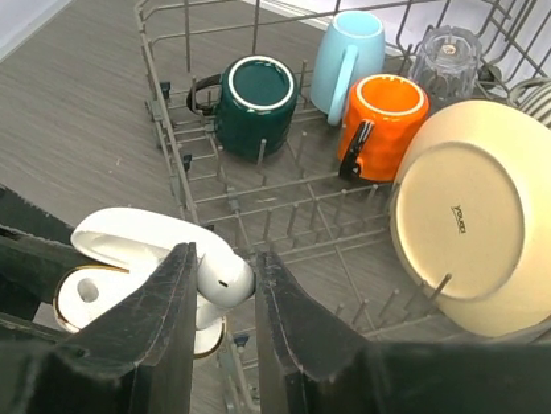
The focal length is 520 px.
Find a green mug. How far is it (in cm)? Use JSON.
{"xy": [254, 110], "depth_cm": 52.3}
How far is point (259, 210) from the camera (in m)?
0.563
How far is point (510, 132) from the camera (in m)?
0.396
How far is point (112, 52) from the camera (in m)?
0.730
